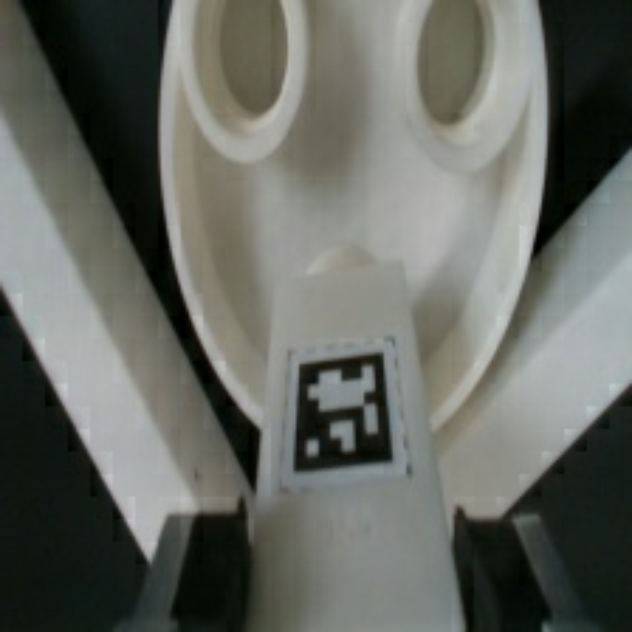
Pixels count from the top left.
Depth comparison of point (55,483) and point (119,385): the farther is point (55,483).
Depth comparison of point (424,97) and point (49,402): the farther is point (49,402).
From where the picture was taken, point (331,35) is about 13.6 centimeters away.
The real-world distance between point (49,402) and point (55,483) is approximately 2.0 centimeters.
